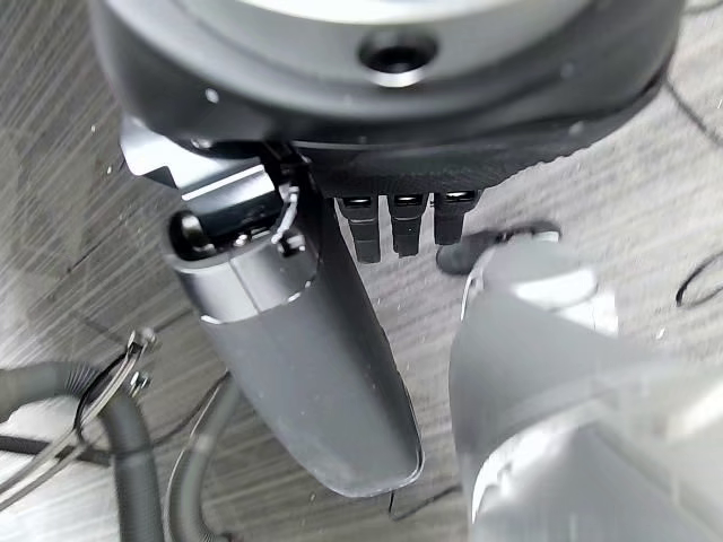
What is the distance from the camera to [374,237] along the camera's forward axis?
0.15 m

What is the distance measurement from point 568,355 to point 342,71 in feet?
0.67

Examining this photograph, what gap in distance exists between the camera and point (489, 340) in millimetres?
240

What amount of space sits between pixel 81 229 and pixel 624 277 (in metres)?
1.22

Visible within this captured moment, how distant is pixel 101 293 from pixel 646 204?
47.61 inches

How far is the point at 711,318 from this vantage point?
51.7 cm

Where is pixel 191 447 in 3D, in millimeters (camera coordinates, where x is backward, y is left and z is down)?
(-468, 231, 228)

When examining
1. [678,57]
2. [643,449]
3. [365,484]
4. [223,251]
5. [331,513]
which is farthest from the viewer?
[331,513]

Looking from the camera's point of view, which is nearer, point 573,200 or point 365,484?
point 365,484

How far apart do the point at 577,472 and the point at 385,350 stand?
4.59 inches

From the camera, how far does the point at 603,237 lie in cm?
54.0

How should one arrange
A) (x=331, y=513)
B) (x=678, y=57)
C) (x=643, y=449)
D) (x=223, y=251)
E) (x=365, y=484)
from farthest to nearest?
(x=331, y=513) → (x=678, y=57) → (x=643, y=449) → (x=365, y=484) → (x=223, y=251)

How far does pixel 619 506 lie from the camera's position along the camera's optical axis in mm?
132

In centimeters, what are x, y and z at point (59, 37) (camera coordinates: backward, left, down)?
(-81.6, 73.5, -59.7)

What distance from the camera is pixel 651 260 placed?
0.53m

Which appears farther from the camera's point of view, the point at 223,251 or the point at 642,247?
the point at 642,247

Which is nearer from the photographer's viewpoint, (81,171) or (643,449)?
(643,449)

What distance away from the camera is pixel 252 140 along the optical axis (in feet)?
0.20

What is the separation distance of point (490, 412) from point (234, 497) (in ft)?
3.08

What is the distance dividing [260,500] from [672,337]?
93.5 cm

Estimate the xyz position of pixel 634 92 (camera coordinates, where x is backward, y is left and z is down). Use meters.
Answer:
(-0.055, -0.045, -0.031)

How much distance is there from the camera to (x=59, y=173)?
896 millimetres

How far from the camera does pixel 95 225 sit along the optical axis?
88.3 centimetres
